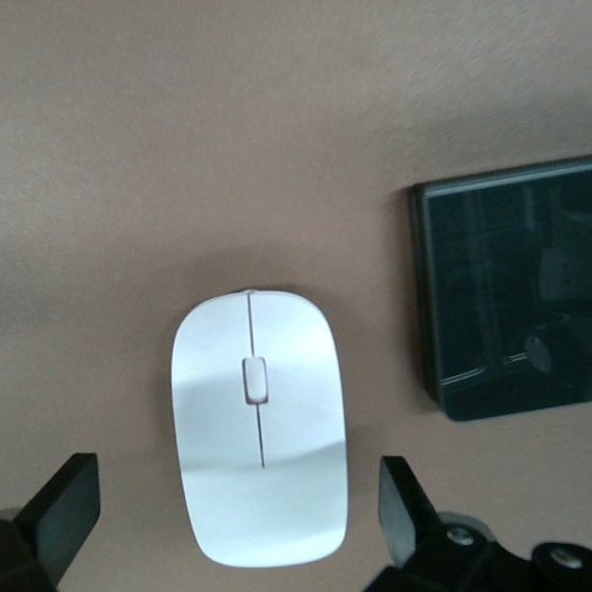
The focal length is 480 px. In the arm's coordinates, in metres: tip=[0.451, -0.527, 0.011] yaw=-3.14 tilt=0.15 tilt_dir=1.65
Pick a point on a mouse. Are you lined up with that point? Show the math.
Mouse: at (258, 407)
Where the gripper would land: (239, 482)
Gap right in the picture: about 0.008 m
Gap up in the picture: about 0.030 m
Picture right, in the arm's axes = (cos(yaw), sin(yaw)) = (cos(-3.14), sin(-3.14)) = (-1.000, -0.002)
Picture up, in the arm's axes = (-sin(yaw), cos(yaw)) = (0.002, -1.000)
Move = gap right * picture right + gap up * picture up = 0.008 * (-1.000, -0.002) + 0.030 * (0.002, -1.000) = (-0.008, -0.030) m
New position = tip + move = (0.451, -0.527) + (-0.008, -0.030) = (0.443, -0.557) m
Distance to move = sqrt((-0.008)^2 + (-0.030)^2) = 0.031 m
Lined up (within 0.02 m)? 0.031 >= 0.02, so no
